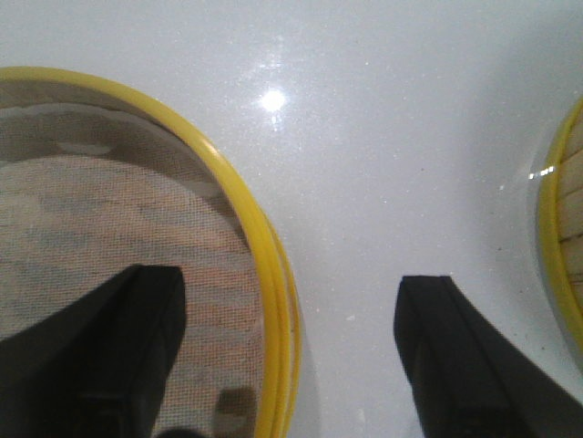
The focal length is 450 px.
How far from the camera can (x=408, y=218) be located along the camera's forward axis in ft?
0.729

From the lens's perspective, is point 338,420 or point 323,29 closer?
point 338,420

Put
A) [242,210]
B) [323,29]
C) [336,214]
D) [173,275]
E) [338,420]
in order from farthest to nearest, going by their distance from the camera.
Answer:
[323,29] → [336,214] → [338,420] → [242,210] → [173,275]

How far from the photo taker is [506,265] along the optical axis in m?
0.212

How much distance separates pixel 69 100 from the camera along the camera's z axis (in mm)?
206

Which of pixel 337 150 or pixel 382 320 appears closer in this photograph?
pixel 382 320

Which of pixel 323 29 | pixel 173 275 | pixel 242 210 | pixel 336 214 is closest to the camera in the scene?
pixel 173 275

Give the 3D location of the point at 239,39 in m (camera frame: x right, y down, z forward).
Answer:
(-0.030, -0.091, 0.256)

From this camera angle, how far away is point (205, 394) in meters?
0.186

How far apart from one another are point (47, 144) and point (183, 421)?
0.143m

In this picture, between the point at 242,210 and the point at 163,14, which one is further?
the point at 163,14

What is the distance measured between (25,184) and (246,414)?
15.0 cm

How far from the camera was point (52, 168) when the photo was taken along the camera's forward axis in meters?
0.219

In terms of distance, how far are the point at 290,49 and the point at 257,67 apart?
0.021 meters

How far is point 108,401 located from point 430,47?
0.767ft

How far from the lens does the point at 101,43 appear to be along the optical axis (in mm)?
263

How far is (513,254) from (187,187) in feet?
0.514

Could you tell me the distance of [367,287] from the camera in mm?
215

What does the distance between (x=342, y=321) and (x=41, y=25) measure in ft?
0.801

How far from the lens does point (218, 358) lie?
18.9 cm

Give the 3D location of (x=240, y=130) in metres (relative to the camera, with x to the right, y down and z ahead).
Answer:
(-0.028, -0.037, 0.242)

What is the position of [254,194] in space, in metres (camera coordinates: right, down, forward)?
(-0.020, -0.002, 0.232)

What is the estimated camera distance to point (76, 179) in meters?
0.217
